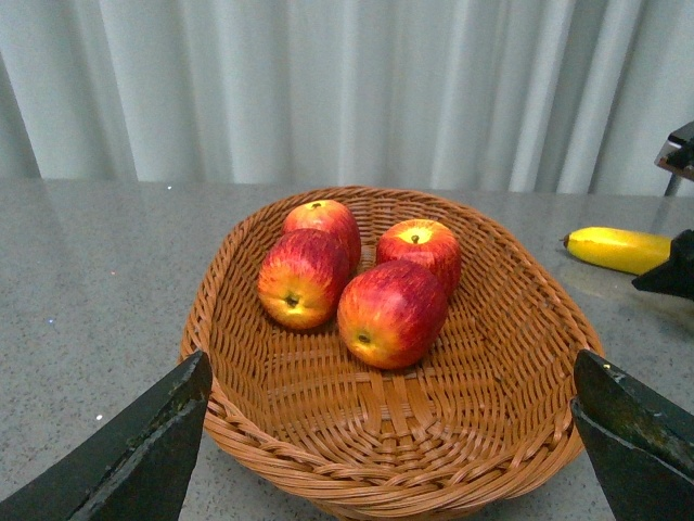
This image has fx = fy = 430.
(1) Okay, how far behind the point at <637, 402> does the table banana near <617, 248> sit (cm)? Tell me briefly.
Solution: About 35.7 cm.
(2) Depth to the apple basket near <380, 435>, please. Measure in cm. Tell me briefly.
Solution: 24.8 cm.
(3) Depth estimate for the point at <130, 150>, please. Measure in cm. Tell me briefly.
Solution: 65.8 cm, roughly.
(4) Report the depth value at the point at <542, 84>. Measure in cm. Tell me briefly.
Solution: Somewhere near 58.1 cm.
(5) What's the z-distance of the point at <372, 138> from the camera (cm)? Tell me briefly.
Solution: Looks like 63.6 cm.
